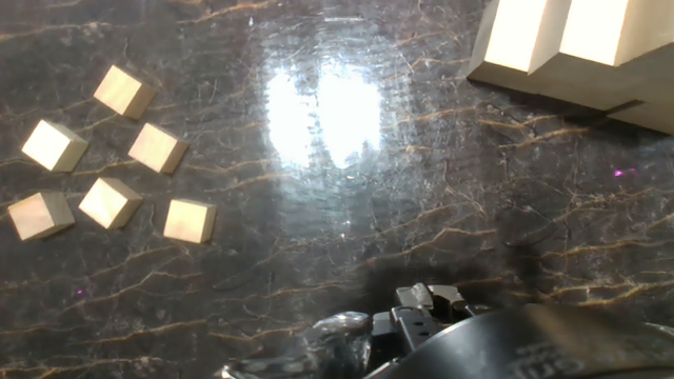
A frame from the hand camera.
The camera sees the surface at column 392, row 84 at a depth of 41.2 cm.
Relative to the camera, the surface at column 216, row 23 sits at a depth of 41.4 cm.
The camera sees the surface at column 2, row 127 at a depth of 42.1 cm.
The z-distance from the camera to the surface at column 353, row 278 is 41.4 cm.
The camera sees the surface at column 1, row 112 at a depth of 42.0 cm.
The distance between the camera and the surface at column 155, row 125 comes out to 39.6 cm.
Measured point to point, the surface at column 216, row 23 and the surface at column 392, row 84 are 16.1 cm apart.
The surface at column 219, row 285 has a depth from the camera of 41.8 cm.
